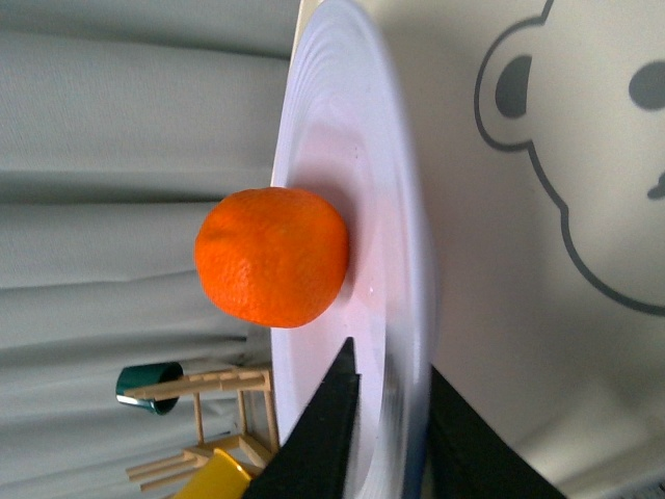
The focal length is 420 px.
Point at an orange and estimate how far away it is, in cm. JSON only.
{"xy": [271, 246], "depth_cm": 15.6}
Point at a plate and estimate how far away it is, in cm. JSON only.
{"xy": [345, 151], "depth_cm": 17.4}
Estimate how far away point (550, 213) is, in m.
0.096
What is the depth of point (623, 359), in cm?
8.2
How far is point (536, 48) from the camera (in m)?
0.096
